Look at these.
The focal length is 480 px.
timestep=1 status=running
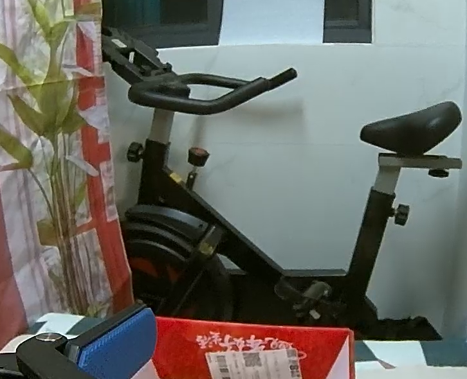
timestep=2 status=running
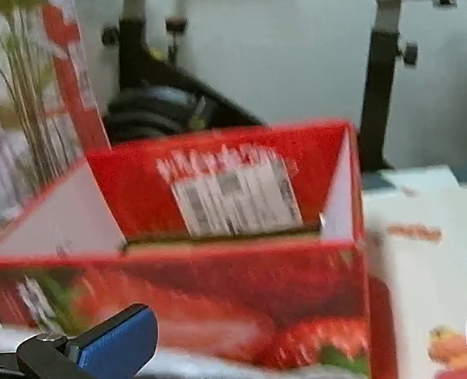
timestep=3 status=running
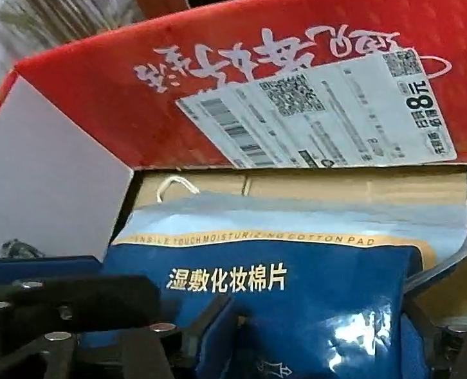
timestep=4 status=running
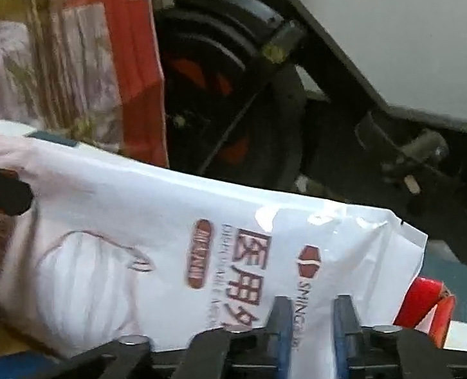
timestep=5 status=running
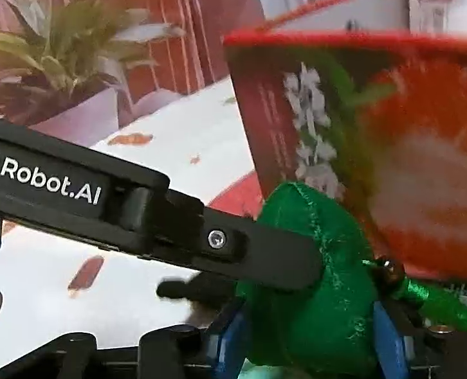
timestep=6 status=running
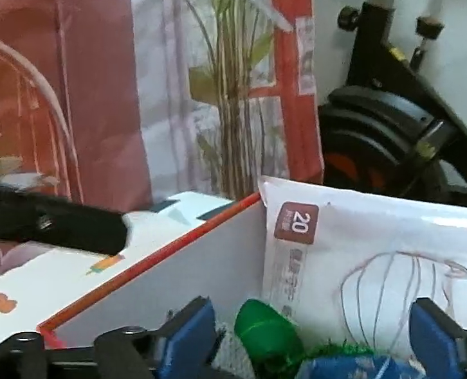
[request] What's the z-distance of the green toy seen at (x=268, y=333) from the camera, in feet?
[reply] Close to 1.0 feet.
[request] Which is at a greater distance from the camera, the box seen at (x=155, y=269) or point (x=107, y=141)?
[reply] My answer is point (x=107, y=141).
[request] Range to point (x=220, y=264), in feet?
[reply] Its depth is about 1.1 feet.
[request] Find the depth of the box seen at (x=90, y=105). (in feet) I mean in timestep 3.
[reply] Roughly 0.9 feet.
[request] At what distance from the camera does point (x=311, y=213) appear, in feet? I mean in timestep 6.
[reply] Looks like 1.1 feet.
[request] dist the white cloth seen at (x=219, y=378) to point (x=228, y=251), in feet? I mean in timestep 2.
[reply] It comes to 0.3 feet.
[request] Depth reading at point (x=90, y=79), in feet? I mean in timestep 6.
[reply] I'd say 1.9 feet.
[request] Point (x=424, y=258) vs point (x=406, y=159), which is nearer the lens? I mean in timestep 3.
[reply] Pretty sure it's point (x=424, y=258).
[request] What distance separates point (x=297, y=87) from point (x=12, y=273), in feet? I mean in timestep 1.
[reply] They're about 3.0 feet apart.
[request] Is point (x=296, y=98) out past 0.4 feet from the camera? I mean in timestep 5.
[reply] Yes.
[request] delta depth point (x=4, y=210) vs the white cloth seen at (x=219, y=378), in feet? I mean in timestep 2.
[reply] The gap is 1.8 feet.
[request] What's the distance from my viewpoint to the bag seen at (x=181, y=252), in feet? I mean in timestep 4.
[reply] Depth: 0.7 feet.
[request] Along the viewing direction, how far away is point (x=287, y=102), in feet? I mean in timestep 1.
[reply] About 4.5 feet from the camera.
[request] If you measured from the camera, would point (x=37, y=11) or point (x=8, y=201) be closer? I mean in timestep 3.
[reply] Point (x=8, y=201) is closer to the camera.
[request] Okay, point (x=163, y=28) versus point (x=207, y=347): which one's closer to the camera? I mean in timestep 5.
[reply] Point (x=207, y=347) is the nearer one.
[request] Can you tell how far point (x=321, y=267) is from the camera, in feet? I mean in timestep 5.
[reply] It's about 0.5 feet away.
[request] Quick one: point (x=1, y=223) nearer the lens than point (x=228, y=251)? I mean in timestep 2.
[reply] No.
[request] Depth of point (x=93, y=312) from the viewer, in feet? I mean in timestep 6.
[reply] About 0.9 feet from the camera.
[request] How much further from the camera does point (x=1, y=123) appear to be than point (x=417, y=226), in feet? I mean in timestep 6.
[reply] About 0.7 feet further away.
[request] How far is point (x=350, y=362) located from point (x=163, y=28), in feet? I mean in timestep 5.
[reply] Roughly 1.7 feet in a straight line.
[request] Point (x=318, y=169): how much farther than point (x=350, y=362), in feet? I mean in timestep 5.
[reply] Around 0.4 feet, I think.
